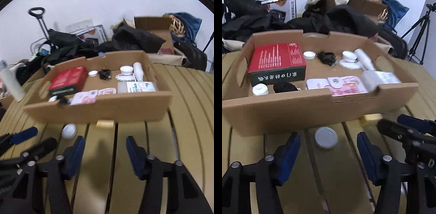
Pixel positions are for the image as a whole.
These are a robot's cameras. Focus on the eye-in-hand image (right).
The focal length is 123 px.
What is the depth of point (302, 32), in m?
0.24
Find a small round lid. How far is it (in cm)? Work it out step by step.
Position in the image: (326, 137)
Edge pixels: (314, 137), (338, 137)
Size in the image = 338 − 314 = 24 px
Real size ≈ 3.2 cm
Depth = focal length × real size ÷ size in the image = 123 × 3.2 ÷ 24 = 16.4 cm
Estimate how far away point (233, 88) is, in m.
0.13
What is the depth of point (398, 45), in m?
0.46
